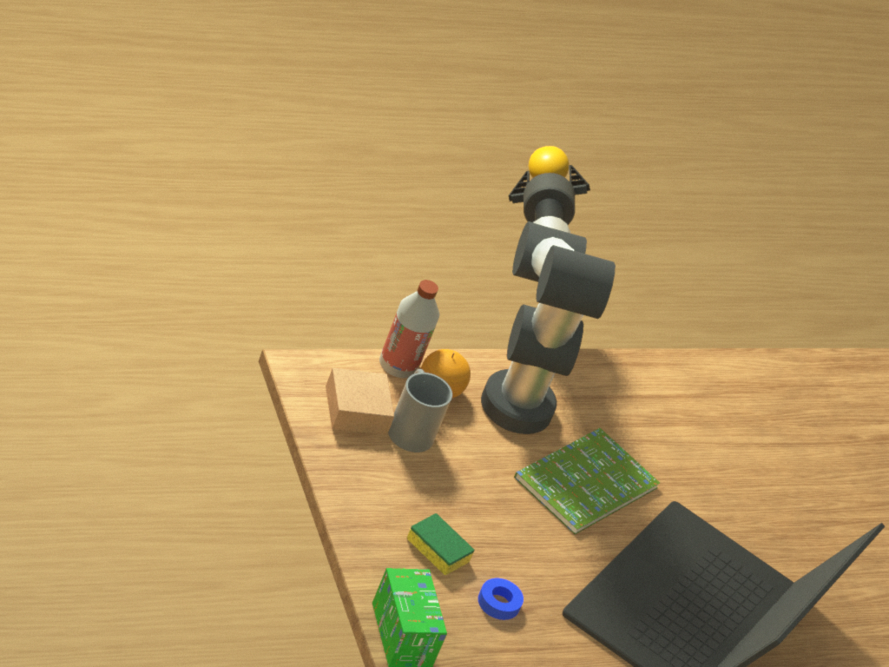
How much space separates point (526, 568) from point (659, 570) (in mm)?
210

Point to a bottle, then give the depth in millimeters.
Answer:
[411, 332], 4766 millimeters

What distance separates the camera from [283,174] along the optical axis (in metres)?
6.073

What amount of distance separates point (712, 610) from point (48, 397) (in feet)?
4.556

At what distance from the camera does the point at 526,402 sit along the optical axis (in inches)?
188.91

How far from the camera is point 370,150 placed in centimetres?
620.5

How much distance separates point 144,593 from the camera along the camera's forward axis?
16.963 feet

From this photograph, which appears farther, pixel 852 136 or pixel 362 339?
pixel 852 136

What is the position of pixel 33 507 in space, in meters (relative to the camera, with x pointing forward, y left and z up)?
(5.239, 0.692, -0.293)

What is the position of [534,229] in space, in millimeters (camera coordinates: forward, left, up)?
(4897, -141, 163)

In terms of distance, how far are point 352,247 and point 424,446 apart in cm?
131.0

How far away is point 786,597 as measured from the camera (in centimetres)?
465.3

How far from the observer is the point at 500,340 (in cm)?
589.9

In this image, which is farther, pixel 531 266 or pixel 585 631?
pixel 531 266

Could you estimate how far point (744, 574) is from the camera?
4.712 meters

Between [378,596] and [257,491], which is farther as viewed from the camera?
[257,491]

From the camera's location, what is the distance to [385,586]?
14.478 feet

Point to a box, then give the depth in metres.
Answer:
(359, 401), 4.700 metres

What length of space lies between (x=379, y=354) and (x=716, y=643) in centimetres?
70.9
